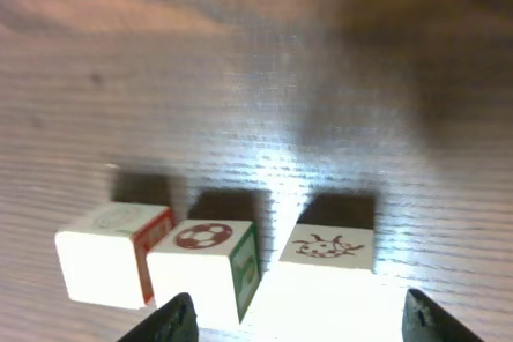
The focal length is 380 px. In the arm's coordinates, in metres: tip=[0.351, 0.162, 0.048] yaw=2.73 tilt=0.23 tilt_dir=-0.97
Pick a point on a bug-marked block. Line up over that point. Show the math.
Bug-marked block: at (324, 247)
Where the gripper would land: (310, 264)
Gap right in the image ≈ 0.003 m
Gap up in the image ≈ 0.000 m
Image right, in the arm's axes = (cos(yaw), sin(yaw)) = (cos(2.73), sin(2.73)) = (-0.916, 0.400)
Image up, in the arm's axes = (-sin(yaw), cos(yaw)) = (-0.400, -0.916)
Move = gap right × image right + gap up × image up = 0.003 × (-0.916, 0.400) + 0.000 × (-0.400, -0.916) = (-0.003, 0.001) m
Goal = tip + move = (0.351, 0.162) + (-0.003, 0.001) = (0.348, 0.163) m
Distance to move = √((-0.003)² + 0.001²) = 0.003 m
Lined up before moving (within 0.02 m)? 0.003 < 0.02, so yes
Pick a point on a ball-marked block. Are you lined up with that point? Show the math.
Ball-marked block: at (203, 267)
Where the gripper would land: (310, 264)
Gap right in the image ≈ -0.038 m
Gap up in the image ≈ -0.006 m
Image right, in the arm's axes = (cos(yaw), sin(yaw)) = (cos(2.73), sin(2.73)) = (-0.916, 0.400)
Image up, in the arm's axes = (-sin(yaw), cos(yaw)) = (-0.400, -0.916)
Move = gap right × image right + gap up × image up = -0.038 × (-0.916, 0.400) + (-0.006) × (-0.400, -0.916) = (0.037, -0.010) m
Goal = tip + move = (0.351, 0.162) + (0.037, -0.010) = (0.388, 0.152) m
Distance to move = √(0.037² + (-0.010)²) = 0.038 m
Lined up (within 0.02 m)? 0.038 ≥ 0.02, so no
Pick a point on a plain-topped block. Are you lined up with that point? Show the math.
Plain-topped block: at (105, 262)
Where the gripper would land: (310, 264)
Gap right in the image ≈ -0.077 m
Gap up in the image ≈ -0.009 m
Image right, in the arm's axes = (cos(yaw), sin(yaw)) = (cos(2.73), sin(2.73)) = (-0.916, 0.400)
Image up, in the arm's axes = (-sin(yaw), cos(yaw)) = (-0.400, -0.916)
Move = gap right × image right + gap up × image up = -0.077 × (-0.916, 0.400) + (-0.009) × (-0.400, -0.916) = (0.074, -0.023) m
Goal = tip + move = (0.351, 0.162) + (0.074, -0.023) = (0.425, 0.139) m
Distance to move = √(0.074² + (-0.023)²) = 0.077 m
Lined up (within 0.02 m)? 0.077 ≥ 0.02, so no
